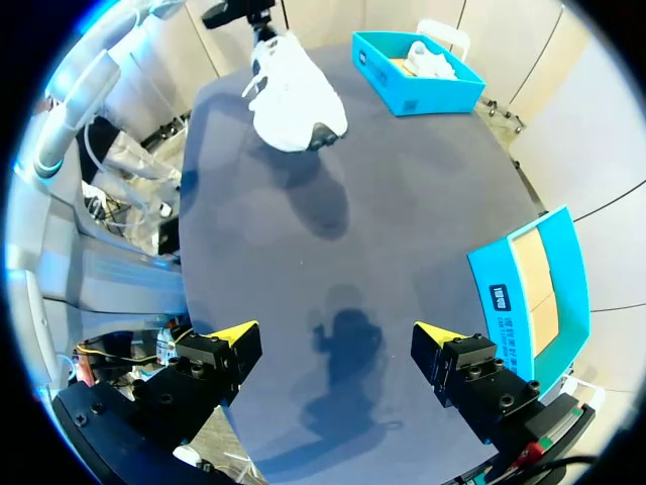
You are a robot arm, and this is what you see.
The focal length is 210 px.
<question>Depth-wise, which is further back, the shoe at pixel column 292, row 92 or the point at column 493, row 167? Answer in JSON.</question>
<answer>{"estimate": "point at column 493, row 167"}</answer>
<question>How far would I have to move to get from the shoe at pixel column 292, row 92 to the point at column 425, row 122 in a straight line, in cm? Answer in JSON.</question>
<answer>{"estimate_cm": 46.2}</answer>
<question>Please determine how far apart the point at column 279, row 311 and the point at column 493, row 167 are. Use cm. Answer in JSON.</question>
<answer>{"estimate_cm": 66.5}</answer>
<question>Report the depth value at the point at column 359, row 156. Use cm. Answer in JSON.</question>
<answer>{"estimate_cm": 46.5}</answer>
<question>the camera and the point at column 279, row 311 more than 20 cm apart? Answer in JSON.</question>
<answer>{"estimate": true}</answer>
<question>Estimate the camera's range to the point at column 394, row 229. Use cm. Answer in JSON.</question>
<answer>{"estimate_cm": 42.3}</answer>
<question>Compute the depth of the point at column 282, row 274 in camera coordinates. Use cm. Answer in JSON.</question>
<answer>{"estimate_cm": 41.2}</answer>
